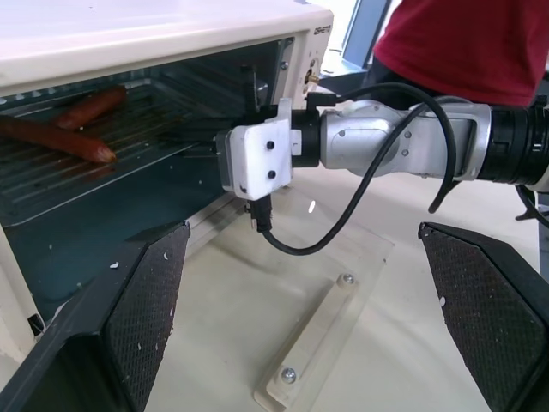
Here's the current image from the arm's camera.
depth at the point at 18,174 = 26.0 cm
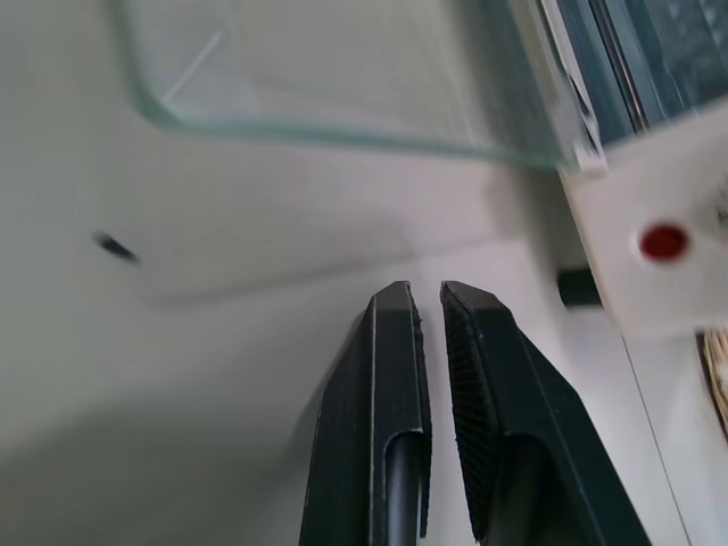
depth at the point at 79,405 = 6.5 cm
